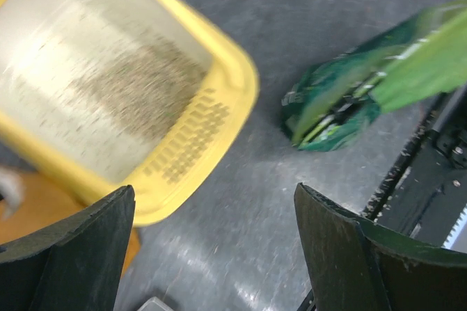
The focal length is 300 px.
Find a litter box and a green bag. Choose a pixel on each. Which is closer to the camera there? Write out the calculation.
Litter box: pixel (97, 74), depth ≈ 47.4 cm
Green bag: pixel (419, 60), depth ≈ 30.9 cm
Comparison: 30.9 < 47.4
Closer to the camera: green bag
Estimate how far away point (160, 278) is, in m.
0.454
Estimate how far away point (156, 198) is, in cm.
37.1
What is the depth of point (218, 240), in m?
0.465
